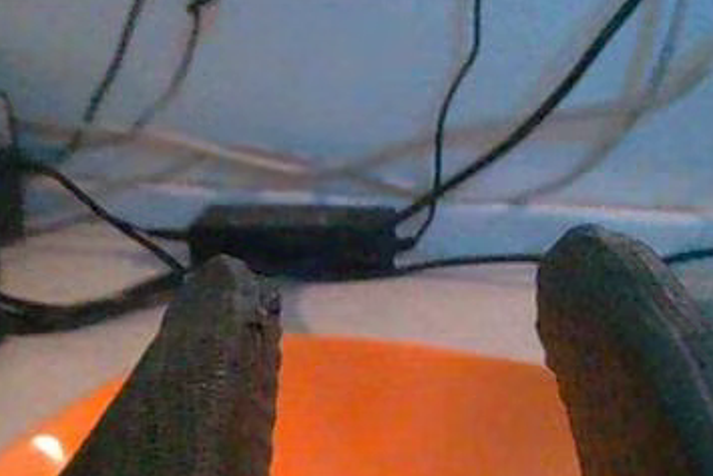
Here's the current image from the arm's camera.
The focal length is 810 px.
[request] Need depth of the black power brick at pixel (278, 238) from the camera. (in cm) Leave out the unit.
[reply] 51.2
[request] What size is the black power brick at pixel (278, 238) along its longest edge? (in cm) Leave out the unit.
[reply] 13.5
